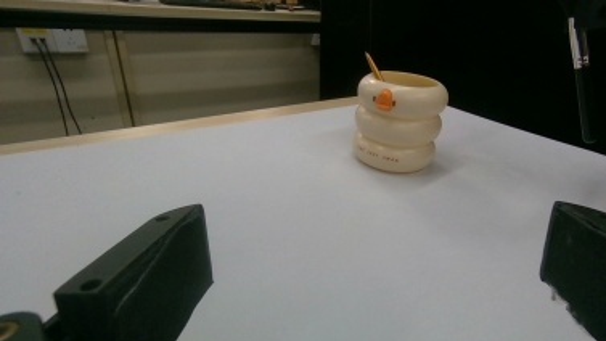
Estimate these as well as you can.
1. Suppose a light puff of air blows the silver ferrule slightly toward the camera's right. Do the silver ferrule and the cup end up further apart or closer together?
further apart
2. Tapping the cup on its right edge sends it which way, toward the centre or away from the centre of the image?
toward the centre
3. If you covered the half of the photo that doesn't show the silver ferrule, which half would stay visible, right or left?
right
